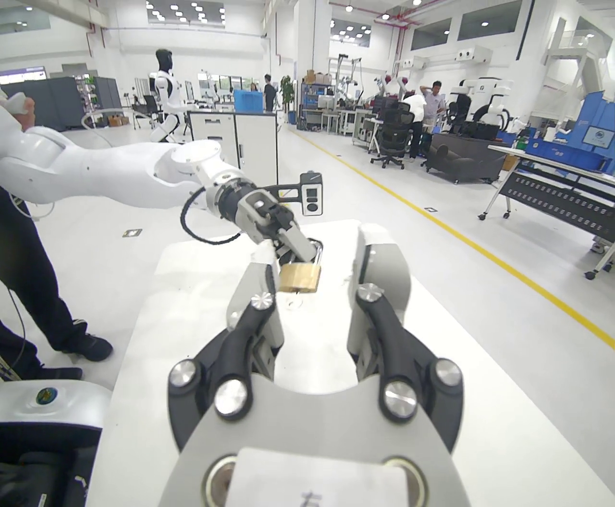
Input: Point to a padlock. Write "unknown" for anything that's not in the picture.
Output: (300, 277)
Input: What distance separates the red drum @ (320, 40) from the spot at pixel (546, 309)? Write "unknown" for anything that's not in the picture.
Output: unknown
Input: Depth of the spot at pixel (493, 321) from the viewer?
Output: About 127 cm.
